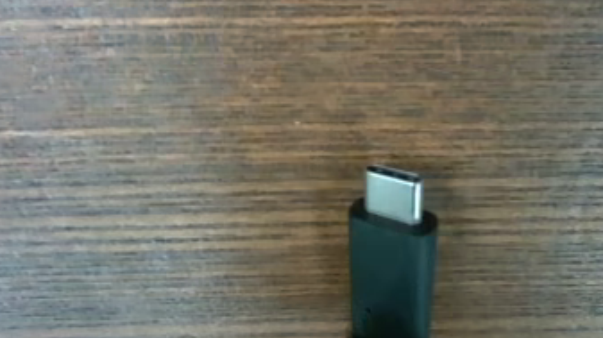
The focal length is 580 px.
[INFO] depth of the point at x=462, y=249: 8.5 centimeters
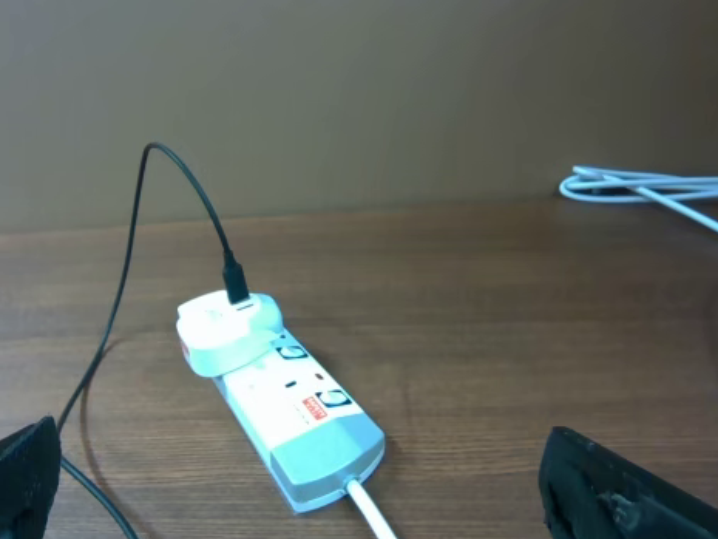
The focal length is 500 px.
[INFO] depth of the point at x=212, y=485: 28.1 centimeters
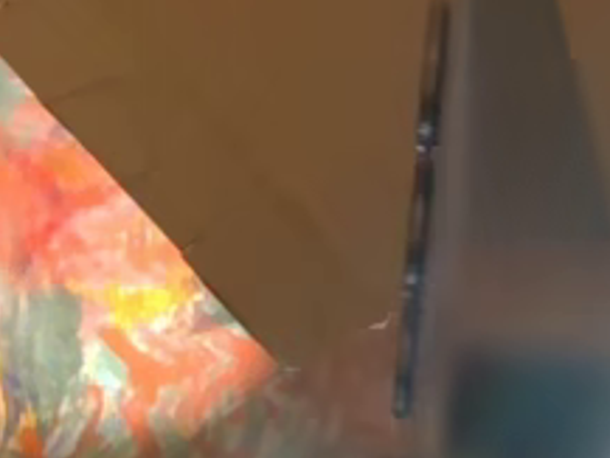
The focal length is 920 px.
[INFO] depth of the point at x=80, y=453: 284.1 centimeters
